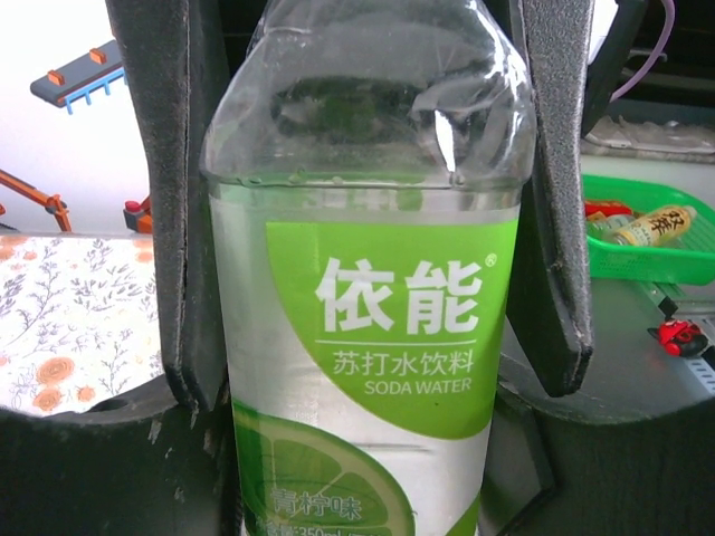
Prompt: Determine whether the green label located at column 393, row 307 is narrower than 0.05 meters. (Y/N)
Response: Y.

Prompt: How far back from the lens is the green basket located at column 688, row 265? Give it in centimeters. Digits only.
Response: 76.4

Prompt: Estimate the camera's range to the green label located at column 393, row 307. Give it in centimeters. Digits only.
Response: 6.8

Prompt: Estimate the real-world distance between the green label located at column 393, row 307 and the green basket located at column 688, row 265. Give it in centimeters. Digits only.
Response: 90.9

